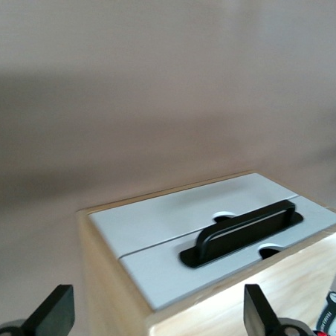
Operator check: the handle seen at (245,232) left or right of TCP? Right.
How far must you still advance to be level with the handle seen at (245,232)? ~0.179 m.
